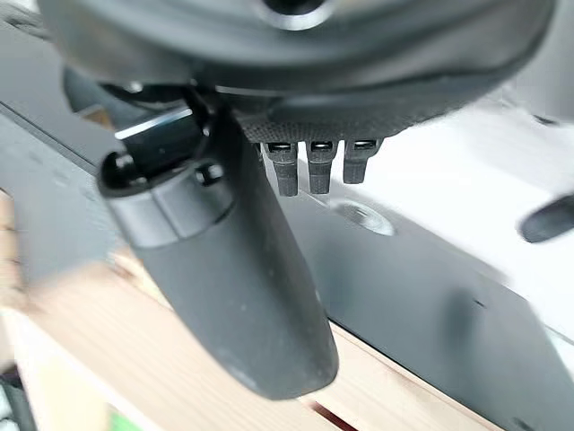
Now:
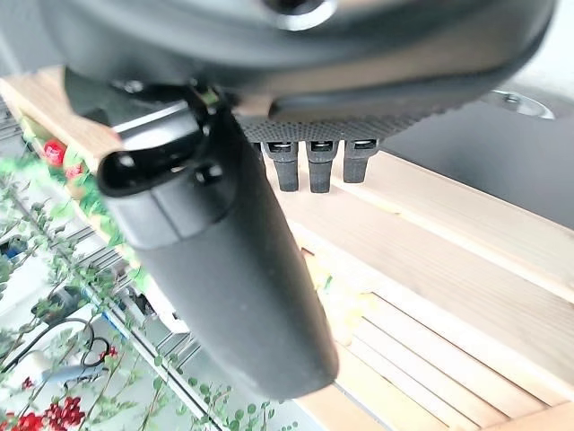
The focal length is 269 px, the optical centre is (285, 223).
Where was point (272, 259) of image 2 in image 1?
on the gripper
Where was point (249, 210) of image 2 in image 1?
on the gripper
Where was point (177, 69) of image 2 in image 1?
on the gripper
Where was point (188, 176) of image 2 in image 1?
on the gripper
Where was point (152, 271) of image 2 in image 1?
on the gripper
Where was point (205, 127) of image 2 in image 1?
on the gripper
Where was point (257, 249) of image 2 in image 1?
on the gripper
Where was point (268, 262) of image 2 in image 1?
on the gripper
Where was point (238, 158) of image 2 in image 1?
on the gripper
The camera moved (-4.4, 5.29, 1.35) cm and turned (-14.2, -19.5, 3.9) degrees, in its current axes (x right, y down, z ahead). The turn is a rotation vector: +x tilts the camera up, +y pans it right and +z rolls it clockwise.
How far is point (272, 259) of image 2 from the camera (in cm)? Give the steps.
Same point in image 1: it moves with the camera, so can't triangulate
Depth ≈ 6.9 cm
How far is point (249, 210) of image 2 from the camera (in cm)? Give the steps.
Same point in image 1: it moves with the camera, so can't triangulate
Depth ≈ 6.1 cm
